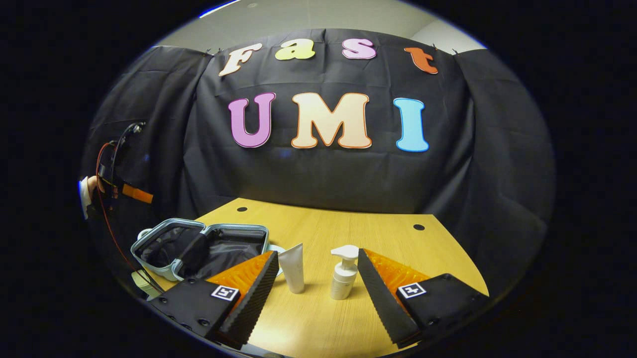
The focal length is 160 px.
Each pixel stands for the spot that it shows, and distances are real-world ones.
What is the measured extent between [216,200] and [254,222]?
18.53 inches

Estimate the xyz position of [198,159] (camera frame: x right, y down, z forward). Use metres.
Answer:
(-0.807, -0.193, 0.829)

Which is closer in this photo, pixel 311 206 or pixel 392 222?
pixel 392 222

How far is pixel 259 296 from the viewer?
75mm

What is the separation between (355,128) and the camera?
2.212 ft

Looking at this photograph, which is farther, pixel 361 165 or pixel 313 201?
pixel 313 201

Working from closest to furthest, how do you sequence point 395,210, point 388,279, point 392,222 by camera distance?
point 388,279
point 392,222
point 395,210

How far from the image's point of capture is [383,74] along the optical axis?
0.587 m

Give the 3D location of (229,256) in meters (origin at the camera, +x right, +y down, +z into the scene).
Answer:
(-0.284, 0.260, 0.398)

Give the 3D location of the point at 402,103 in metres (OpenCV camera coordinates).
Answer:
(0.408, -0.451, 0.605)

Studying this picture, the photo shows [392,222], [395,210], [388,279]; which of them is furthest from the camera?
[395,210]

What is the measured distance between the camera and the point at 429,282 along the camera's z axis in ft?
0.197

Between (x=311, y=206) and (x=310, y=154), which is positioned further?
(x=311, y=206)

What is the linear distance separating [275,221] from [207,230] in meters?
0.309

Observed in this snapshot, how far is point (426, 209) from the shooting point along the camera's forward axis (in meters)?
0.711

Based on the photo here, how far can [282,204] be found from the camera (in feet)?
2.809

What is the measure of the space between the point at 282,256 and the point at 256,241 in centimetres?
27.5

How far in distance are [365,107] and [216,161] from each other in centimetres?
90.7

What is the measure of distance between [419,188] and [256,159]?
86.1cm

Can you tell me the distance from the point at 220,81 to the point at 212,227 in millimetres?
1005

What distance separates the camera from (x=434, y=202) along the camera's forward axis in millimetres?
693

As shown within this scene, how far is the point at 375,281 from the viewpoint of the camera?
8.8cm

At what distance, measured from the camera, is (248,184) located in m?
0.849
